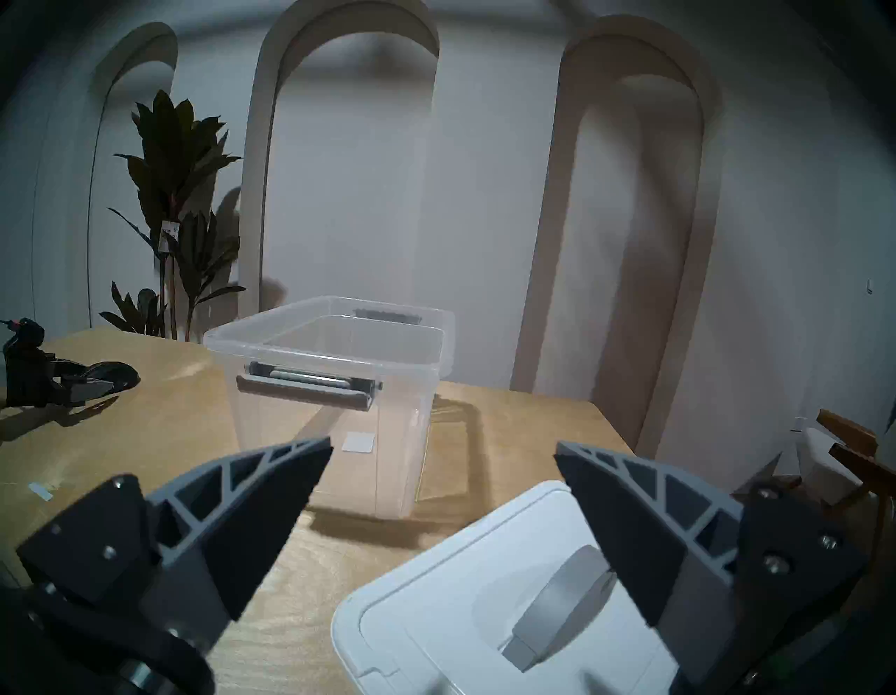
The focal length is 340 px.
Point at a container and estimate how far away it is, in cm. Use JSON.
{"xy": [343, 370], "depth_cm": 23.8}
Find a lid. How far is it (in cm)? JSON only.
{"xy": [427, 628], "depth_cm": 20.1}
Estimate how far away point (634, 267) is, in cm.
160.4
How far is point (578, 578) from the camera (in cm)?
20.2
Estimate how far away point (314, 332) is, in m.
0.440
